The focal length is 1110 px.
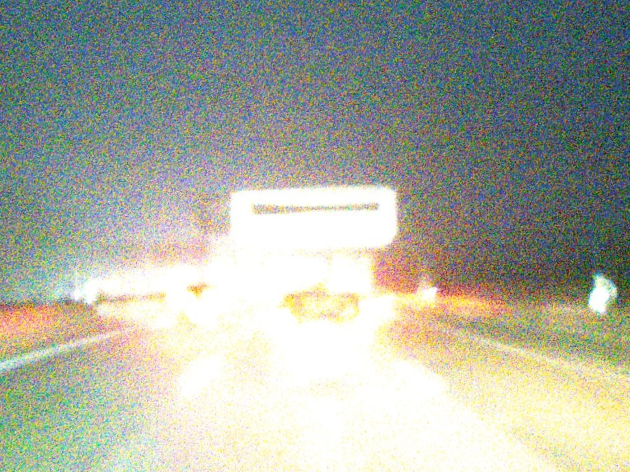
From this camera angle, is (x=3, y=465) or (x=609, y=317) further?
(x=609, y=317)

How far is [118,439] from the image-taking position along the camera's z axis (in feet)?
35.7

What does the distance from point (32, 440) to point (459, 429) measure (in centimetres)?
455

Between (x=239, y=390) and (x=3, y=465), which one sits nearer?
(x=3, y=465)

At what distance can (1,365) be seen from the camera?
20600 millimetres

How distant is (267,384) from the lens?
48.6ft

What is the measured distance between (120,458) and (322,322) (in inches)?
226

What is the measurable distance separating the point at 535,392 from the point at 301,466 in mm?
7890

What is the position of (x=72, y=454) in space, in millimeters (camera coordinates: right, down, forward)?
(-2216, 1904, 9984)

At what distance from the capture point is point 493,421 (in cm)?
1276

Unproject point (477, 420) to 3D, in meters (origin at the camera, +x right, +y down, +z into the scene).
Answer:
(1.93, 2.09, 13.11)

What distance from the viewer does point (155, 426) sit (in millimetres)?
11815

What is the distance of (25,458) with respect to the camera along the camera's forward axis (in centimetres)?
963

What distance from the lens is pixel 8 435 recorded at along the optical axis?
1090 cm

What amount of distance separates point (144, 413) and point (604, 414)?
5.67 m

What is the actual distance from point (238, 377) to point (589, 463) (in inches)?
242

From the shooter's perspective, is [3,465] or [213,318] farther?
[213,318]

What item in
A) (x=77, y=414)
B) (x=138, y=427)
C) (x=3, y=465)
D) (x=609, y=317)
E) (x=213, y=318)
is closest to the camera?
(x=3, y=465)

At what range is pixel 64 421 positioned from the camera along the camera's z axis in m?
12.3

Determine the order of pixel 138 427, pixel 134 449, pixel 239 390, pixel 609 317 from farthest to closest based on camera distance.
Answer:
pixel 609 317, pixel 239 390, pixel 138 427, pixel 134 449

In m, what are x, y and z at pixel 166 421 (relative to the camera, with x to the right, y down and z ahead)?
(-1.72, 2.04, 12.64)

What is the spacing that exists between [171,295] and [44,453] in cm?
2281

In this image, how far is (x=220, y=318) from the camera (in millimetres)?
32676
